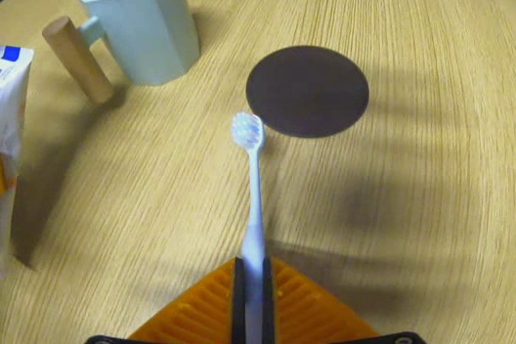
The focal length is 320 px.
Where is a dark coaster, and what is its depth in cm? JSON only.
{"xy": [304, 83], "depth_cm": 23.0}
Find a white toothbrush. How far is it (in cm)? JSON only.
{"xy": [247, 124], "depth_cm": 19.2}
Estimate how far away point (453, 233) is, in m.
0.160
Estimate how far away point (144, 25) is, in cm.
20.2
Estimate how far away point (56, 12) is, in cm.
37.1
